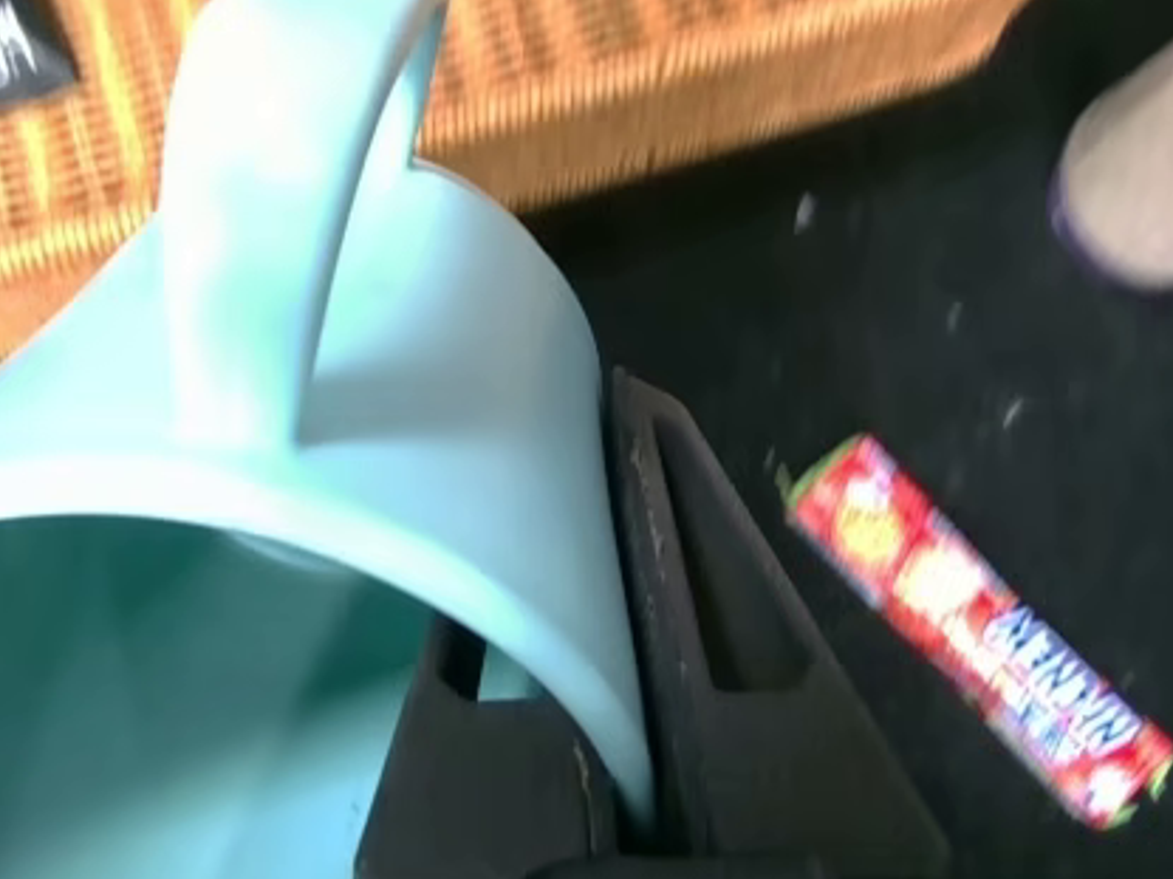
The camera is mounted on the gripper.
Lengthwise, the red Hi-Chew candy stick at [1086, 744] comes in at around thirteen centimetres.
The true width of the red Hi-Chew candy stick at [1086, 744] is three centimetres.
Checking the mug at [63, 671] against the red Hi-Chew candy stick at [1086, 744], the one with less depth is the mug.
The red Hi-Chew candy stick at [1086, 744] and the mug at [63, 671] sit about twenty-seven centimetres from each other.
